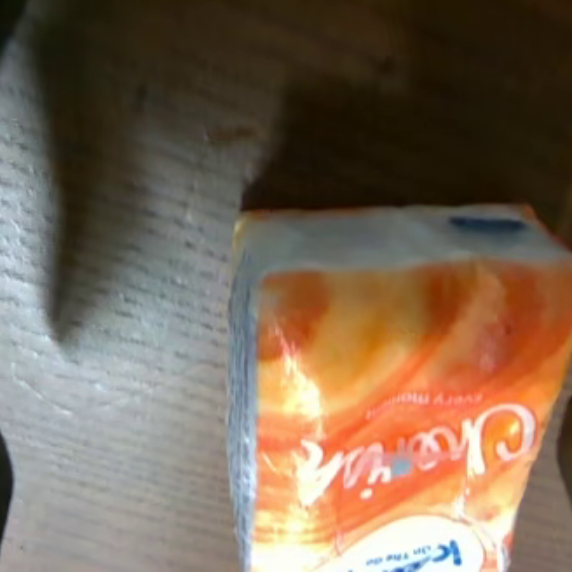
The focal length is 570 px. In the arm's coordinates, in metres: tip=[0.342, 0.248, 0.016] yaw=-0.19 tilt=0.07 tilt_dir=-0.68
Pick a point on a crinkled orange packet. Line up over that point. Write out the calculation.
Crinkled orange packet: pixel (410, 307)
Going straight down, the gripper lands at: (267, 463)
Gap right in the picture ~ 0.020 m
Gap up in the picture ~ 0.032 m
Picture right, in the arm's axes = (cos(yaw), sin(yaw)) = (cos(-0.19), sin(-0.19)) = (0.982, -0.189)
Picture up, in the arm's axes = (-sin(yaw), cos(yaw)) = (0.189, 0.982)
Move = gap right * picture right + gap up * picture up = 0.020 * (0.982, -0.189) + 0.032 * (0.189, 0.982) = (0.026, 0.028) m
New position = tip + move = (0.342, 0.248) + (0.026, 0.028) = (0.368, 0.276) m
Length of the move = sqrt(0.026**2 + 0.028**2) = 0.038 m
Lined up to begin with (within 0.02 m)? 0.038 >= 0.02, so no
